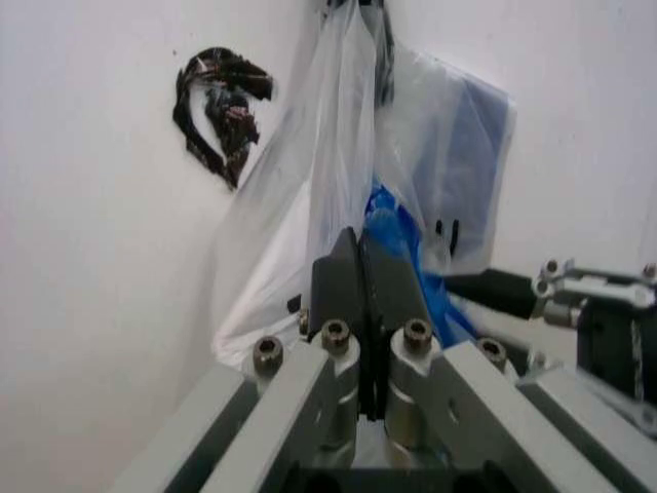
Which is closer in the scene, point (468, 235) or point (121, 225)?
point (121, 225)

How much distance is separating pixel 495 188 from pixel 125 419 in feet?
1.107

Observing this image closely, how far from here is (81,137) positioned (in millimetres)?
200

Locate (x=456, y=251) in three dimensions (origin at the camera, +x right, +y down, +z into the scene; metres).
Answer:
(0.119, 0.001, 0.309)

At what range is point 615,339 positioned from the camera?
189 mm

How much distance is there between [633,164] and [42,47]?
545 millimetres

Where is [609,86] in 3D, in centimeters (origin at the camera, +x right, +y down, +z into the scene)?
(28.9, -12.5, 34.3)

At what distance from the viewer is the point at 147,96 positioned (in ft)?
0.682

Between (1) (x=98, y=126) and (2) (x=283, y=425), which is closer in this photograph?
(2) (x=283, y=425)

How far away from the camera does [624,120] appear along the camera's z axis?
36.1 cm

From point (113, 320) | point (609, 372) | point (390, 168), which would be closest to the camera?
point (609, 372)

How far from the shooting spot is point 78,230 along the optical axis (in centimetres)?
20.9

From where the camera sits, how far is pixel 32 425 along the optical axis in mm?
221

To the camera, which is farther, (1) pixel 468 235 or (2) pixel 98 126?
(1) pixel 468 235

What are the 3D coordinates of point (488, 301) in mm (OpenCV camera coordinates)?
(110, 27, 230)

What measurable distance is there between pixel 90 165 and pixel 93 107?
2.7 cm

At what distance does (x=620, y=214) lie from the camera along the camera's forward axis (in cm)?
39.1

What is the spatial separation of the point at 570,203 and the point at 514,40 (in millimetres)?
154

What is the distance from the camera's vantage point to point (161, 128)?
214 millimetres

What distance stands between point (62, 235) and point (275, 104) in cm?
14.9

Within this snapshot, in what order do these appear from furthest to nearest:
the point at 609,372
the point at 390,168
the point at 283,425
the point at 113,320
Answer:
1. the point at 390,168
2. the point at 113,320
3. the point at 609,372
4. the point at 283,425

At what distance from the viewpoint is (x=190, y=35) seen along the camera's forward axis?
21.0 cm

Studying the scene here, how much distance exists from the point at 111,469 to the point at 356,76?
0.267 metres
